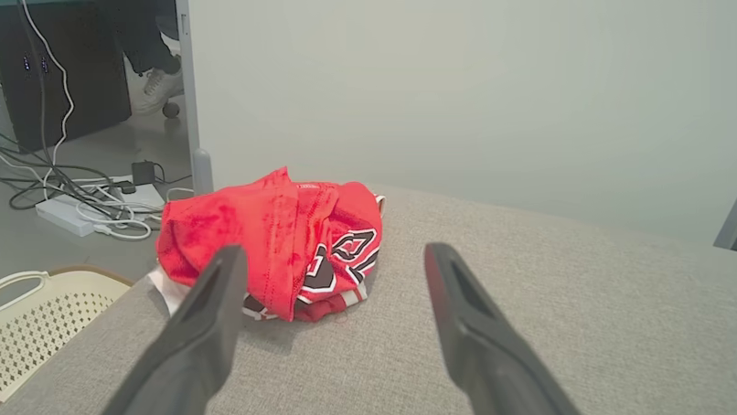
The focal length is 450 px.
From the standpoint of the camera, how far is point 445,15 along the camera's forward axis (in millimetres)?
732

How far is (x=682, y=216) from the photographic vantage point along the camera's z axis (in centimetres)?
75.2

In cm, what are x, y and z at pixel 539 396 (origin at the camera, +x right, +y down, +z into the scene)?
(2.6, 2.8, 6.7)

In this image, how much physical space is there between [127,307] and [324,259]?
15.7 centimetres

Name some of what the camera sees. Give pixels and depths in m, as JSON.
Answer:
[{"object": "garment", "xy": [283, 241], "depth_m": 0.305}]

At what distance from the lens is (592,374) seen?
283 mm

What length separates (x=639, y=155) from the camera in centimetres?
73.4

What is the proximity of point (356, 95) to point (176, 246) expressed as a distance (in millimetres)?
593

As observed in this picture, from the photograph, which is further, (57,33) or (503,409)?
(57,33)

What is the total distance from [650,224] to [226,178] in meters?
0.822

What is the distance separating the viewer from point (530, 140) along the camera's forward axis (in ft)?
2.533

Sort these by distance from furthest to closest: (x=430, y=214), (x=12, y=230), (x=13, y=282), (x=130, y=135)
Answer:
1. (x=130, y=135)
2. (x=12, y=230)
3. (x=13, y=282)
4. (x=430, y=214)

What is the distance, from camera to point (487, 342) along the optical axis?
0.254ft

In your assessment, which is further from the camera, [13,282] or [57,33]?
[57,33]

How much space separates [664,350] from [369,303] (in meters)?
0.204

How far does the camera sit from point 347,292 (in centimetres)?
31.9

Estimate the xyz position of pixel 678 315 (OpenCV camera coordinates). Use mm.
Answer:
(235, 83, 344)

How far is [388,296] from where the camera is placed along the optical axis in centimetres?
34.2
